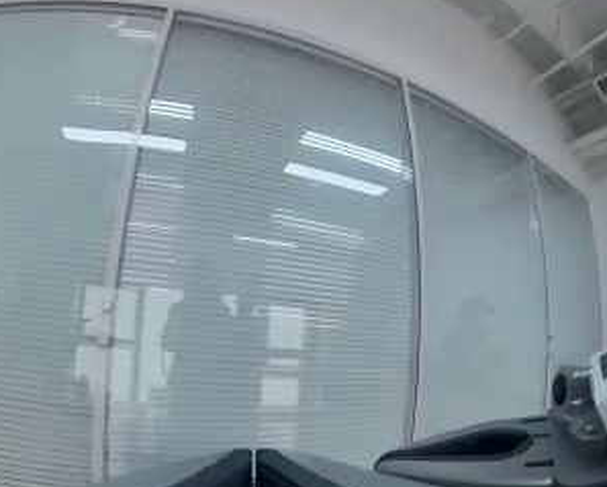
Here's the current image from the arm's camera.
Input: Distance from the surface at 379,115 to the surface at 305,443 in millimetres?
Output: Roughly 1334 mm
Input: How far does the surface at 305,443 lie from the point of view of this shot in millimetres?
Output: Roughly 850 mm
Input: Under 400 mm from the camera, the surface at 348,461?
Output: No
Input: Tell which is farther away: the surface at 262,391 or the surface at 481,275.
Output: The surface at 481,275
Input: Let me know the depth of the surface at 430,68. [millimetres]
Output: Roughly 1644 mm
